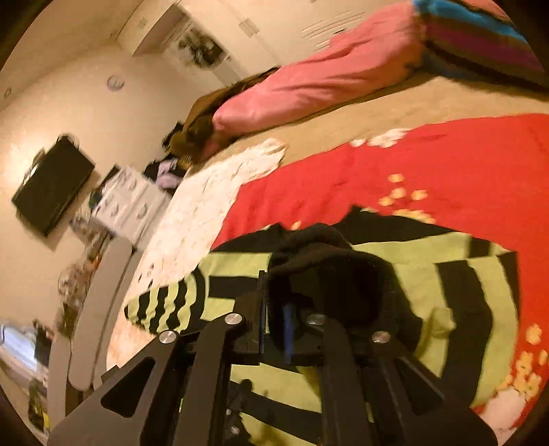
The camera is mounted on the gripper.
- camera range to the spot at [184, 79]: 246 centimeters.
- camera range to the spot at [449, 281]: 15 centimeters.
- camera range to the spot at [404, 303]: 17 centimeters.
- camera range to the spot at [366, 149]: 34 centimeters.
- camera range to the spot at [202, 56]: 214 centimeters.
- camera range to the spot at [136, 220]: 138 centimeters.
